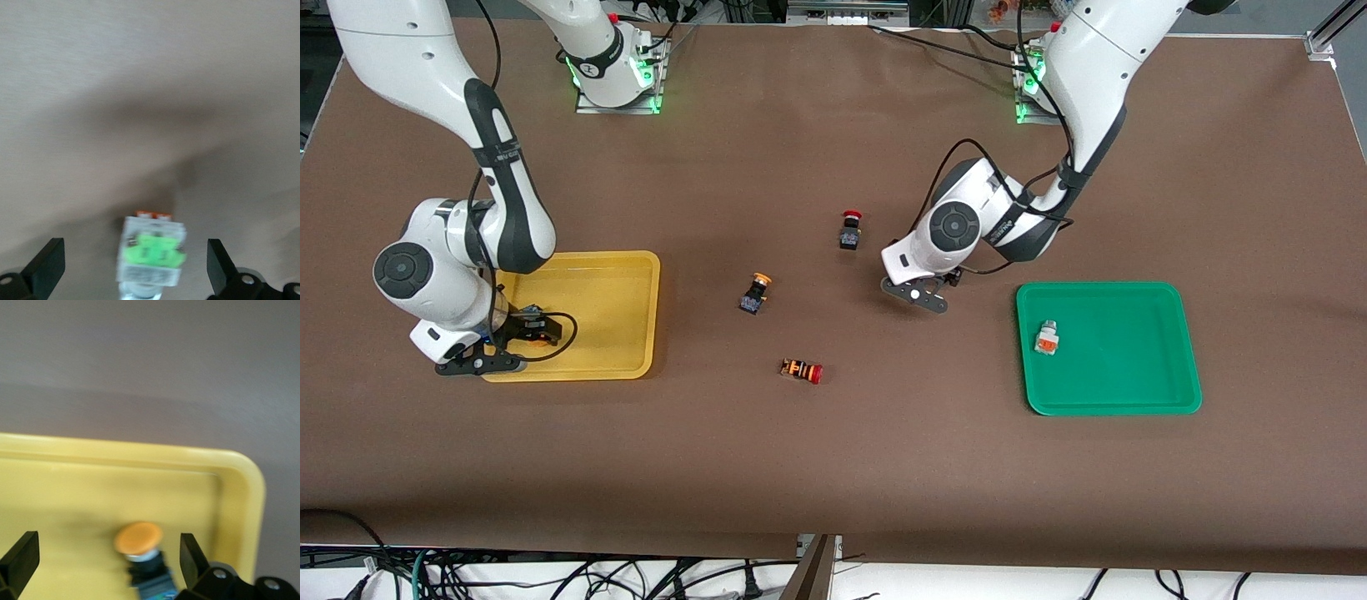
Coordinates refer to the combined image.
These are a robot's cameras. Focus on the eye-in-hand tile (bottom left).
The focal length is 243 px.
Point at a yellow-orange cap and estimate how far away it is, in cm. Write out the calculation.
Location: (140, 538)
Opposite edges: (115, 538), (161, 538)
Apparent span = 161 - 115 = 46 px
Physical span: about 4.1 cm
Depth = focal length * physical span / apparent span = 243 * 4.1 / 46 = 21.7 cm
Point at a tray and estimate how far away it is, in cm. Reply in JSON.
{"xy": [21, 494], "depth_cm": 21.3}
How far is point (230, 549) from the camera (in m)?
0.215
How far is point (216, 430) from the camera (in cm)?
22.3
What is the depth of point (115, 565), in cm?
22.8
